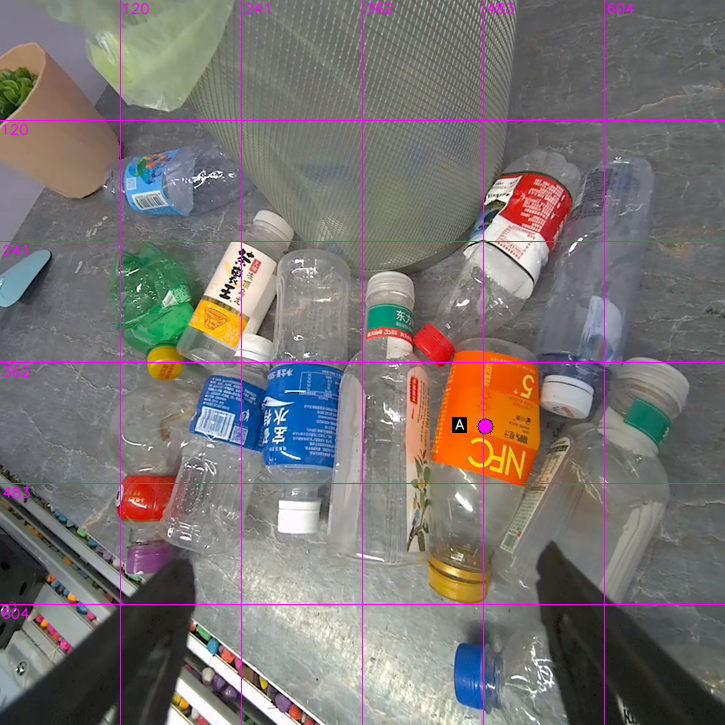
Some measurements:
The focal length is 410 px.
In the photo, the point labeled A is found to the right of the gripper.
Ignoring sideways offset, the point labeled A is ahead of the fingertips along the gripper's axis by 15 centimetres.
